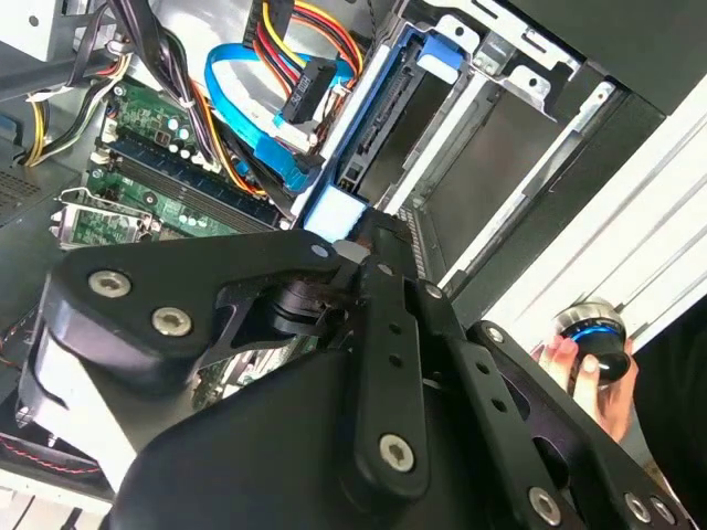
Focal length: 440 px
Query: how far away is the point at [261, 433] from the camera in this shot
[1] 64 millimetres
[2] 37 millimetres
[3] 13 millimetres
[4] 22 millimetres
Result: [1] 64 millimetres
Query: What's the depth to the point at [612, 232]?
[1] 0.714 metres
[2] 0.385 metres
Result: [2] 0.385 metres
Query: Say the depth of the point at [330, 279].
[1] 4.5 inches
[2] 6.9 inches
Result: [1] 4.5 inches
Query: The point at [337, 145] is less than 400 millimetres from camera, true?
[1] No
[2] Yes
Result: [2] Yes
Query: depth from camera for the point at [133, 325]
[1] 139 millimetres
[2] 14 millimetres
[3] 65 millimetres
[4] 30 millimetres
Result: [3] 65 millimetres
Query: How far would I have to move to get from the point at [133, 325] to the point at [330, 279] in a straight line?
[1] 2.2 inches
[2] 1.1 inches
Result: [1] 2.2 inches
